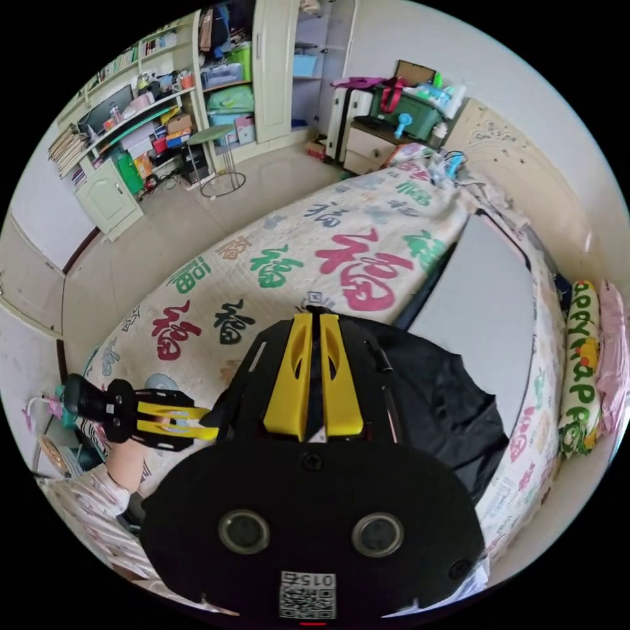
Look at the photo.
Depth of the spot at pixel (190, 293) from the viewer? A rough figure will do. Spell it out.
five hundred nineteen millimetres

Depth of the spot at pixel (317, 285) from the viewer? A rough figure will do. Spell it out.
five hundred sixty-one millimetres

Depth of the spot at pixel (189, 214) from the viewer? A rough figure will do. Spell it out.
one thousand six hundred seventy-eight millimetres

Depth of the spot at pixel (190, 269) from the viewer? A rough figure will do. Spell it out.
five hundred fifty-three millimetres

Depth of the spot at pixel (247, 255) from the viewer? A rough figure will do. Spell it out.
five hundred eighty-eight millimetres

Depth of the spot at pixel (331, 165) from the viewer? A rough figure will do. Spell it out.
two thousand one hundred twenty-five millimetres

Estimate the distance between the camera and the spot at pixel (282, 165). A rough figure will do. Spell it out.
two thousand one hundred four millimetres

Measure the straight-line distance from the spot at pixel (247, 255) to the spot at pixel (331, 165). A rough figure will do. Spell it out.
two thousand six hundred eight millimetres

